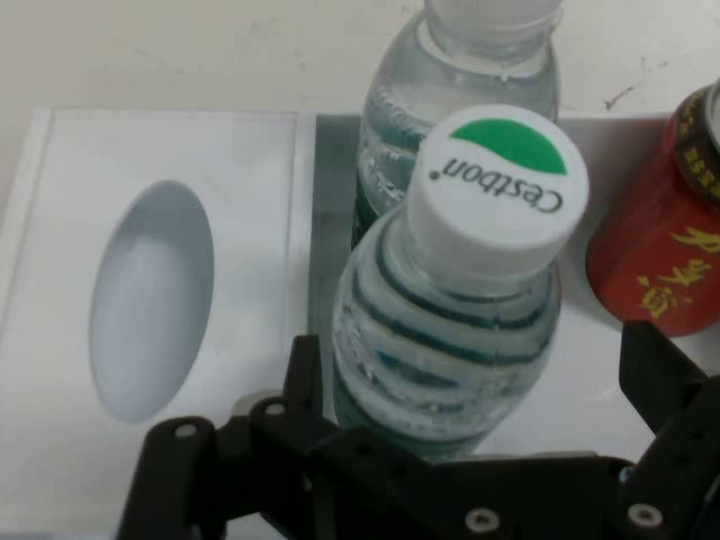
distance camera the spot at <218, 351>
Report lengths in centimetres. 21.9cm
distance camera the spot at <675, 35>
Report lengths in centimetres. 41.3cm
distance camera the spot at <215, 153>
Report lengths in centimetres. 25.4cm
distance camera the spot at <293, 197>
Report lengths in centimetres. 24.5cm
distance camera the spot at <176, 263>
Report lengths in centimetres. 23.9cm
distance camera the spot at <147, 336>
Report lengths in centimetres. 22.7cm
Give me the depth of the spot at <575, 282>. Report lengths in centimetres. 31.6cm
